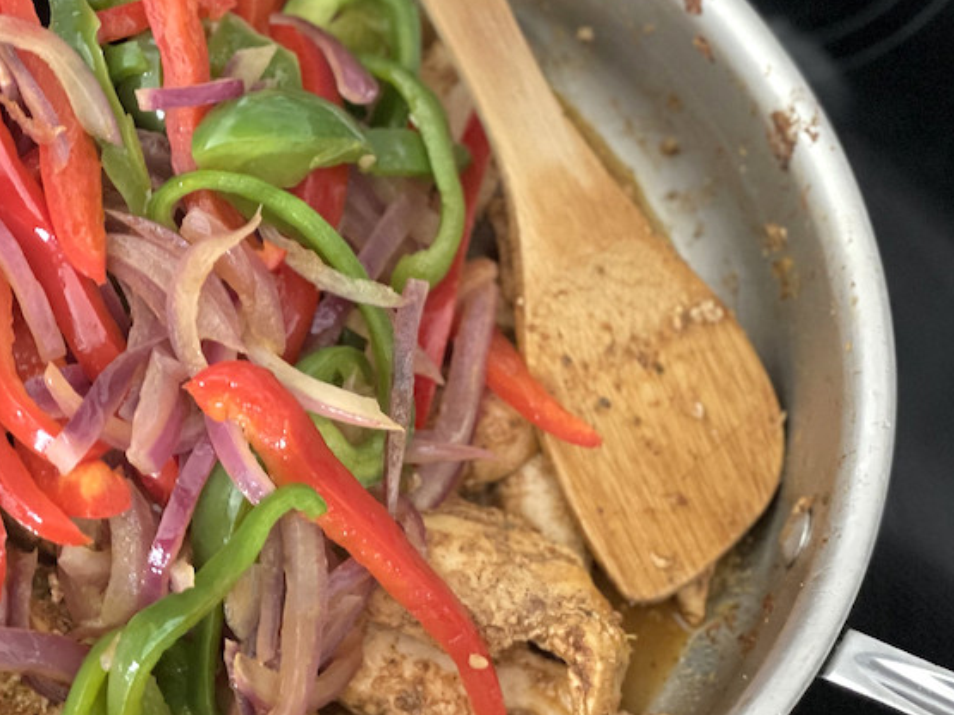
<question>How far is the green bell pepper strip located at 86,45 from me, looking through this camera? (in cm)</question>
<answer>Looks like 47.4 cm.</answer>
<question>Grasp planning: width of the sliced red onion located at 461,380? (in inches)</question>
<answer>The sliced red onion located at 461,380: about 0.3 in.</answer>
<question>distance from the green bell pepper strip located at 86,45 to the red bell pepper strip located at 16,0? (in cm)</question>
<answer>About 1.9 cm, straight-line.</answer>
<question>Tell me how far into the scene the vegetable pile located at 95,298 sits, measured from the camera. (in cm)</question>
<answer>Maybe 46.1 cm.</answer>
